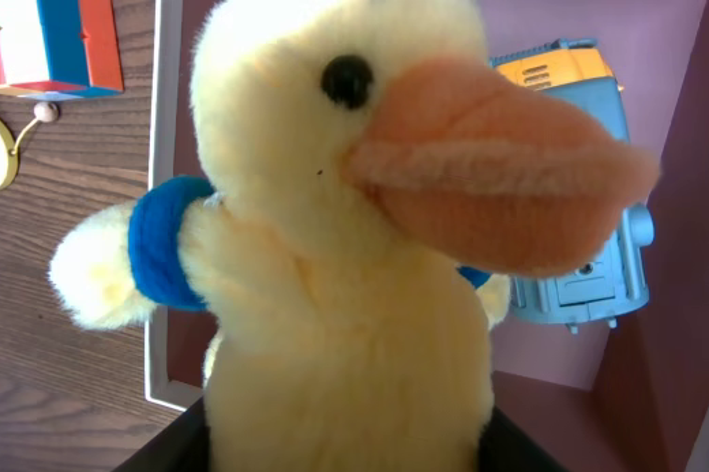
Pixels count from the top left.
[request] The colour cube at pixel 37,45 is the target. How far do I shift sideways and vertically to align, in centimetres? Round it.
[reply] left 14 centimeters / up 7 centimeters
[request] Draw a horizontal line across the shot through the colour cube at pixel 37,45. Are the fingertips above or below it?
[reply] below
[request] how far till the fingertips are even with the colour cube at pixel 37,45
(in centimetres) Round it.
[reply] 15 centimeters
